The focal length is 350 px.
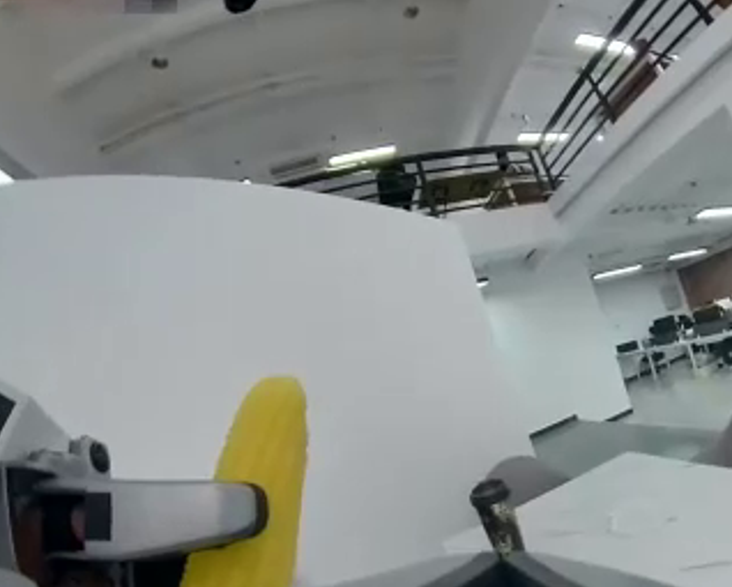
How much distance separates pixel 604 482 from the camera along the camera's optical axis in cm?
71.0

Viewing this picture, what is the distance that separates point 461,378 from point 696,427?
9.711 ft

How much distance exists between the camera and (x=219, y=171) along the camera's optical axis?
7.042 metres

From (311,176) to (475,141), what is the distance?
340.7 cm

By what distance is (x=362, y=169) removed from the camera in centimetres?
403.7

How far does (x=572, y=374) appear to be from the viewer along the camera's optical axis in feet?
14.002

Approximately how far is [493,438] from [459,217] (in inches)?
102.55

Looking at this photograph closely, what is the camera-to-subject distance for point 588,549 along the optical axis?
1.557ft

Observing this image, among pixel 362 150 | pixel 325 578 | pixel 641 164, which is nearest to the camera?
pixel 325 578

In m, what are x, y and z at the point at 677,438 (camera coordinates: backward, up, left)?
(-2.207, -1.280, -2.916)

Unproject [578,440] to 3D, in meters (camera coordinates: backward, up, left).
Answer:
(-3.297, -1.690, -2.445)

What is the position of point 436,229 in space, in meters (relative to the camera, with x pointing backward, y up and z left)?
(-2.010, 0.373, -0.381)

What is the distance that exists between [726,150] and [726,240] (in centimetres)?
307.7

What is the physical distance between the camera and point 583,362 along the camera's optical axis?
4.304 m

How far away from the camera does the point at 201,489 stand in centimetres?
13.2

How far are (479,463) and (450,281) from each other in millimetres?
981

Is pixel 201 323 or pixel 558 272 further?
pixel 558 272

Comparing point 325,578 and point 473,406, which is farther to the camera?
point 473,406

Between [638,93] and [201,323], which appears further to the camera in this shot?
[638,93]

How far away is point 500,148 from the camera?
13.183ft

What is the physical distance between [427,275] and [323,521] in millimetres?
1308

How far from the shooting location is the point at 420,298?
1.824m

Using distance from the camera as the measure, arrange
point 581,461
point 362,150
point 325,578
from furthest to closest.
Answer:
point 362,150 > point 581,461 > point 325,578
